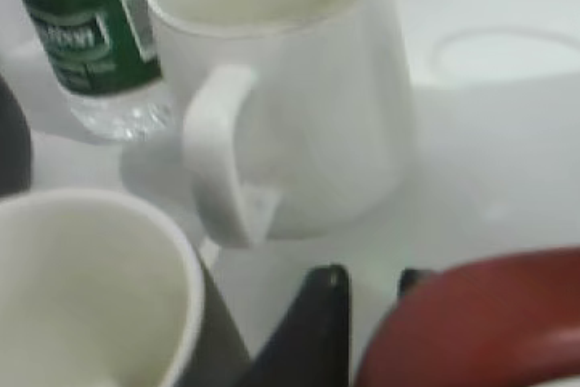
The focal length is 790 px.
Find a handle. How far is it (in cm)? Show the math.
Position in the image: (236, 212)
Endpoints: (211, 73), (244, 245)
Size in pixels = sqrt((244 - 211)^2 + (245 - 73)^2) = 175 px
Real size: about 5.4 cm
Distance from the camera = focal length * real size / size in pixels = 790 * 5.4 / 175 = 24.4 cm
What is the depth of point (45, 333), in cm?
20.8
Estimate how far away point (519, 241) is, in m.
0.268
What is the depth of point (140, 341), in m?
0.213
